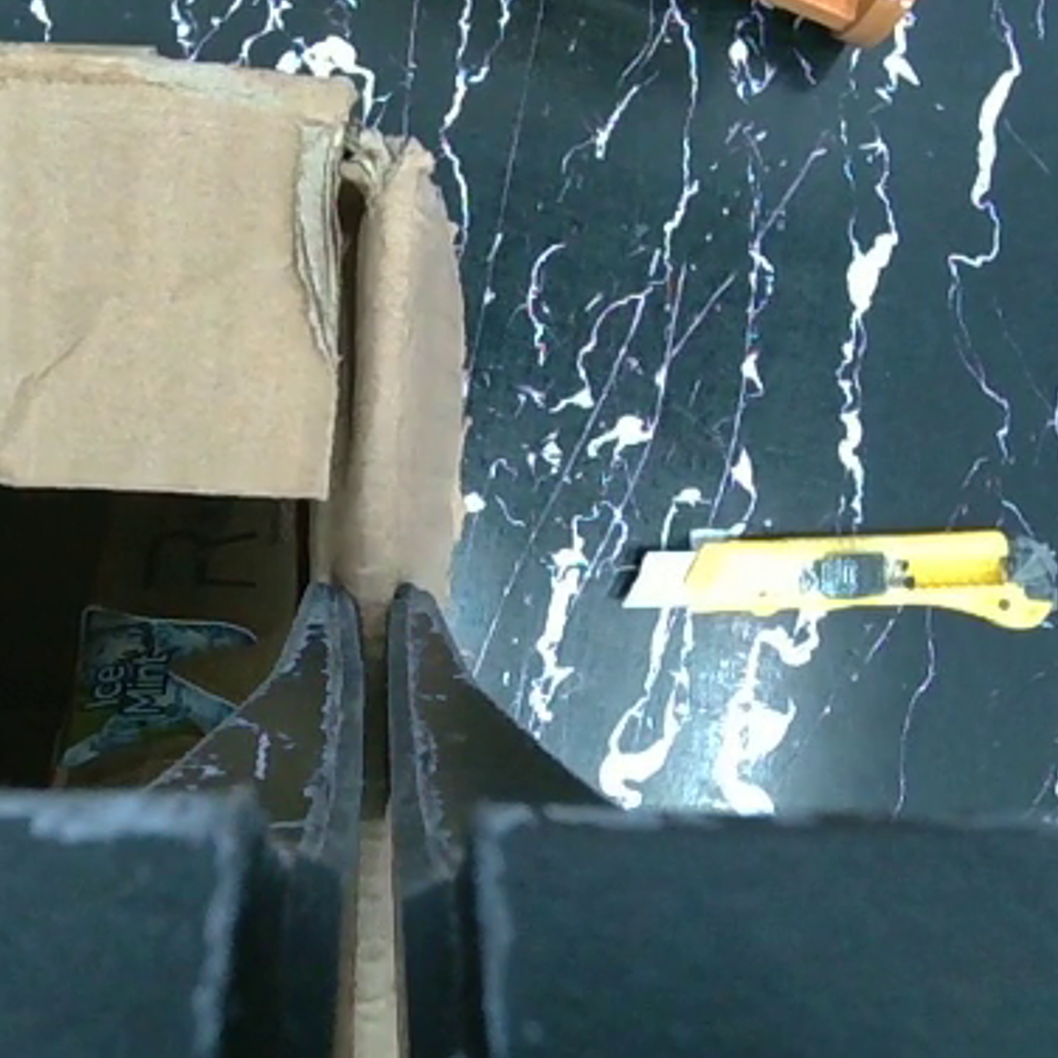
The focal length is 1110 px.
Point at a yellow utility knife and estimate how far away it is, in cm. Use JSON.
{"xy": [986, 575], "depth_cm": 37.1}
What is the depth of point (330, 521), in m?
0.140
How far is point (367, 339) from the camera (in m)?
0.136
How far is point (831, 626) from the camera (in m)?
0.369
